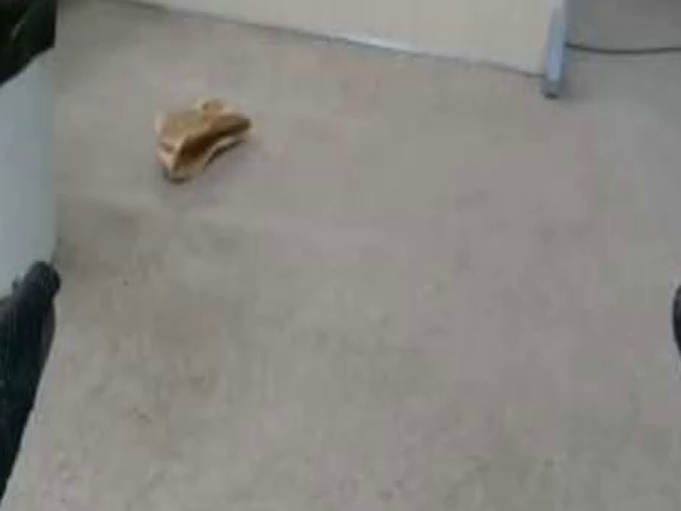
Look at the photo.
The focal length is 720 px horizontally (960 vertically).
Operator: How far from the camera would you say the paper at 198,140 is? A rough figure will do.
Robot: 111 centimetres
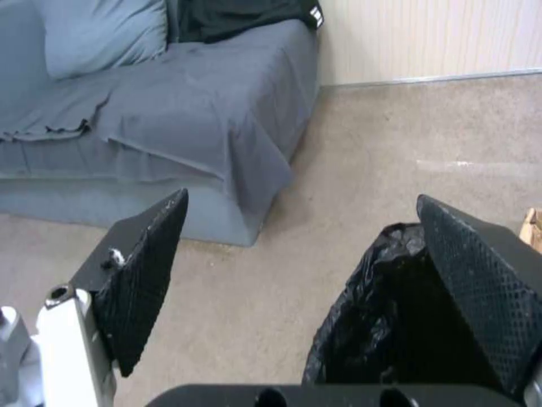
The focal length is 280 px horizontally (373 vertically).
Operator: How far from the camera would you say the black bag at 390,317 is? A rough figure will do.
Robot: 27 centimetres
